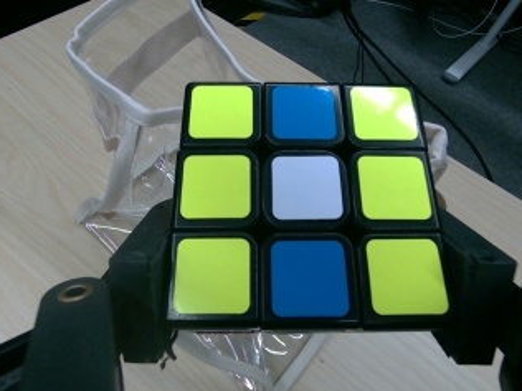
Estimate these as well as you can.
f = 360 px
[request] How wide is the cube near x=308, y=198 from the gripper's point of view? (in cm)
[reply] 5.9
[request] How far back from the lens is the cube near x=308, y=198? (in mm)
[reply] 80
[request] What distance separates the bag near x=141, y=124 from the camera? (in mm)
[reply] 198
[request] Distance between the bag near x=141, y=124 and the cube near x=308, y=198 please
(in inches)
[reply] 5.8
